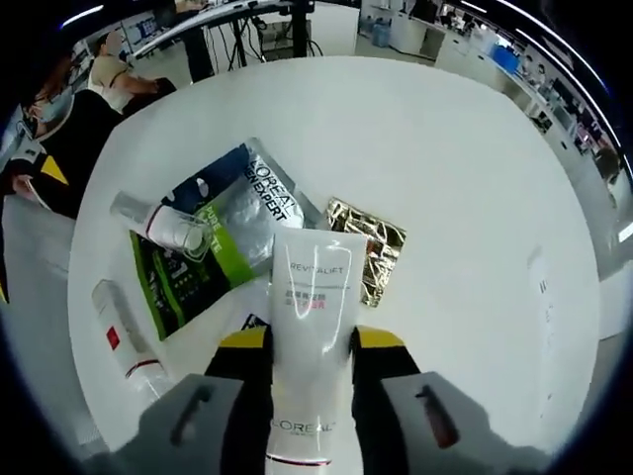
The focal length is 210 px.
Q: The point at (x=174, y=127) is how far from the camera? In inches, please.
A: 7.9 in
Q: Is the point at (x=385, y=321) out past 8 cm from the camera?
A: yes
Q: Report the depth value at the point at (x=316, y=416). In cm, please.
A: 9.8 cm
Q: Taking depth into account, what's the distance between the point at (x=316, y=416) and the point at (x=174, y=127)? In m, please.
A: 0.338 m
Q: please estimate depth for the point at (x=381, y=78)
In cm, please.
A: 24.6 cm
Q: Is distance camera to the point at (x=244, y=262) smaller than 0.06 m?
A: no
